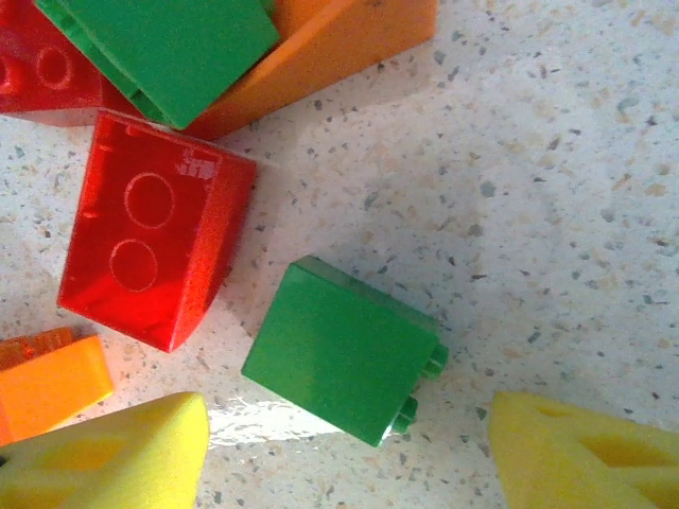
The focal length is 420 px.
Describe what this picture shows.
Green, red and orange toy building bricks are scattered on a pale speckled surface, with two yellow gripper fingers reaching in from the bottom corners.
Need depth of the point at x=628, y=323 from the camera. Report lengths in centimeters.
9.9 cm.
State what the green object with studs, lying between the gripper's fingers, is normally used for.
building toy structures
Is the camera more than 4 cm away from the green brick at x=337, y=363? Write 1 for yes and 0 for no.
1
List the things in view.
green, red and orange toy bricks, yellow gripper fingers, speckled surface
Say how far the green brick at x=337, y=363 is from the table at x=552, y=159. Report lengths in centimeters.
7.0 cm.
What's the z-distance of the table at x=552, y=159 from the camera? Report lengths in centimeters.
9.8 cm.
